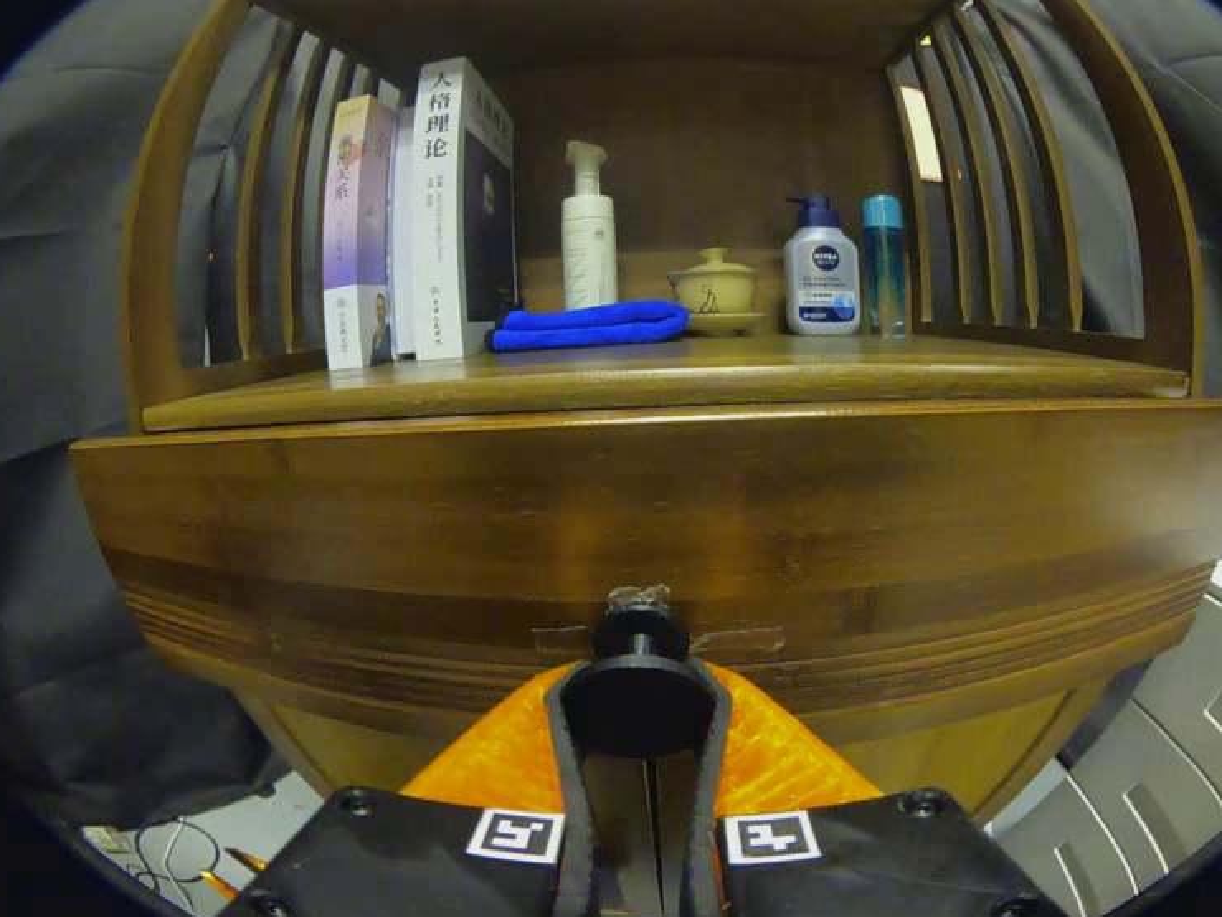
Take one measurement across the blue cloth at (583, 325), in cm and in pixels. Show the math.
True size: about 13.7 cm
Edge pixels: (495, 331), (688, 319)
Size in pixels = sqrt((688 - 495)^2 + (331 - 319)^2) = 193 px
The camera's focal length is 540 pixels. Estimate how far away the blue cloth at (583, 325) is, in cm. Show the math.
Depth = focal length * true size / size in pixels = 540 * 13.7 / 193 = 38.3 cm
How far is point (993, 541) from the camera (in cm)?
16.1
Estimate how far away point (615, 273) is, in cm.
42.3
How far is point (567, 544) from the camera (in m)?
0.160
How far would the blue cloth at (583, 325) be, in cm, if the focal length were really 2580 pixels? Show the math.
Depth = focal length * true size / size in pixels = 2580 * 13.7 / 193 = 183.1 cm
